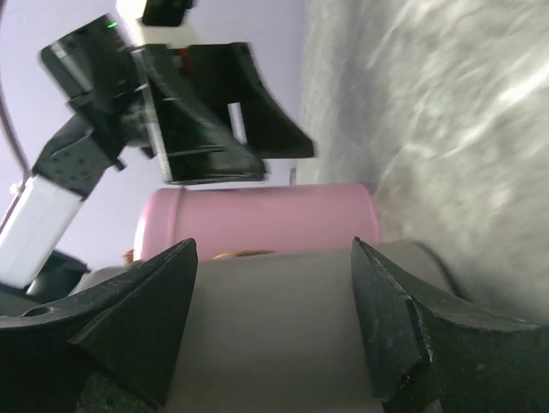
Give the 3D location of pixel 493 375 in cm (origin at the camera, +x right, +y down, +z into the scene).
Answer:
(3.2, 2.5, 5.0)

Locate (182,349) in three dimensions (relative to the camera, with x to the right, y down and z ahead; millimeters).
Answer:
(-33, 52, 128)

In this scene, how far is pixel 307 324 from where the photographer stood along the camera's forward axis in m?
0.13

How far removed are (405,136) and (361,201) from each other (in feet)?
0.23

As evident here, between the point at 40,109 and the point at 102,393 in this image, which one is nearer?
the point at 102,393

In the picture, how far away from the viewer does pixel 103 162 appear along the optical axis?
35.0cm

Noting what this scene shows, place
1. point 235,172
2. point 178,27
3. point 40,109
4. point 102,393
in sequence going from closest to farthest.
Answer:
point 102,393, point 235,172, point 178,27, point 40,109

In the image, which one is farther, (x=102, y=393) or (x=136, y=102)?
(x=136, y=102)

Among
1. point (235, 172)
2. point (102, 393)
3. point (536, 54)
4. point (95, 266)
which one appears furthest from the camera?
point (95, 266)

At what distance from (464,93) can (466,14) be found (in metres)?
0.03

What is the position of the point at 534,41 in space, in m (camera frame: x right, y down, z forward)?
(0.075, -0.047, 0.097)

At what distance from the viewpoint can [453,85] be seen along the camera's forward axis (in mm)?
139

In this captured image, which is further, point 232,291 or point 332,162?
point 332,162

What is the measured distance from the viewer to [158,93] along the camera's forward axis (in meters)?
0.25

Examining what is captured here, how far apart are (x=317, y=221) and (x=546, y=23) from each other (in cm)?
16.3

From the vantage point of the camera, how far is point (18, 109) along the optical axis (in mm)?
584

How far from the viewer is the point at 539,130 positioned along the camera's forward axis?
9.7 centimetres

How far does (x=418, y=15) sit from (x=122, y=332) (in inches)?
7.06

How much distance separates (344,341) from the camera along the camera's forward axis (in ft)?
0.42

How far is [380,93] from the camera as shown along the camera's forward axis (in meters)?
0.22

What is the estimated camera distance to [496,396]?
0.05 metres

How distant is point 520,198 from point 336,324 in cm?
7.6

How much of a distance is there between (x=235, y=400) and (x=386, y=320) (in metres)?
0.06
